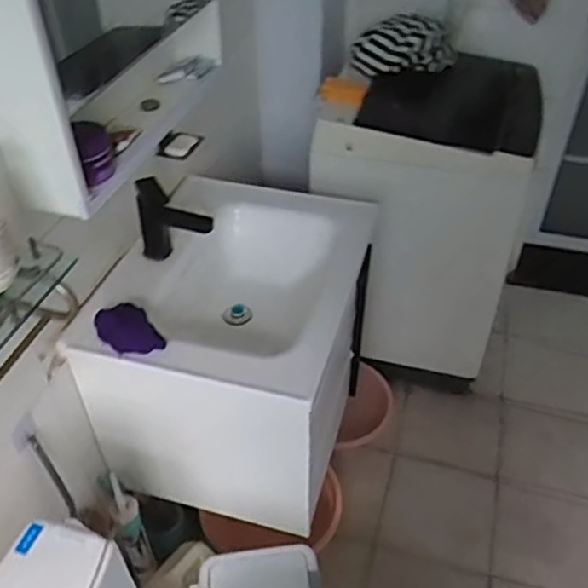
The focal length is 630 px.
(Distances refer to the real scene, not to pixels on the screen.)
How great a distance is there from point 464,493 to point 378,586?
548 millimetres

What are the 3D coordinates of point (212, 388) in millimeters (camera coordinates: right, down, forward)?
(-145, 168, 1127)

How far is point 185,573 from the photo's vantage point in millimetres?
1417

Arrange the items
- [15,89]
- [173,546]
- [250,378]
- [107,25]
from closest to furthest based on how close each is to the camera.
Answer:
[15,89]
[250,378]
[173,546]
[107,25]

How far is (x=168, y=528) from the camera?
1.59 m

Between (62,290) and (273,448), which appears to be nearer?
(62,290)

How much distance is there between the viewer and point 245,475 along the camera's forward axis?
1.34m

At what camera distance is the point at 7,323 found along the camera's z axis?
2.635 ft

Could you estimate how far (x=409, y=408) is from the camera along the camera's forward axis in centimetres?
206.9

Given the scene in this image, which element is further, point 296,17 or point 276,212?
point 296,17

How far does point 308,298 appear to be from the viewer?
1473 millimetres

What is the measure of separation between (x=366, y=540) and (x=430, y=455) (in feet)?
1.56

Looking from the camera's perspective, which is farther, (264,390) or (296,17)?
(296,17)

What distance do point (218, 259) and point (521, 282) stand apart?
1.64 metres

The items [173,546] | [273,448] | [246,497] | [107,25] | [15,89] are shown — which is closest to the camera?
[15,89]

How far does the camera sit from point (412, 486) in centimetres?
208.0

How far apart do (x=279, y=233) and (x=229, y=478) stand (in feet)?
1.83

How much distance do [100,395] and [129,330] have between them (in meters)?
0.20

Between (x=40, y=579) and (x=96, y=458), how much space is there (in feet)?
1.66

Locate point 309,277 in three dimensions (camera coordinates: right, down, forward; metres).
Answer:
(0.037, -0.039, 1.473)

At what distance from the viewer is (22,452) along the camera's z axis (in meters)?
1.09

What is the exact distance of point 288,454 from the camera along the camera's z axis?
124.5 cm

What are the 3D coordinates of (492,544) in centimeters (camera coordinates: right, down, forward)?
(53.7, 67.8, 171.0)
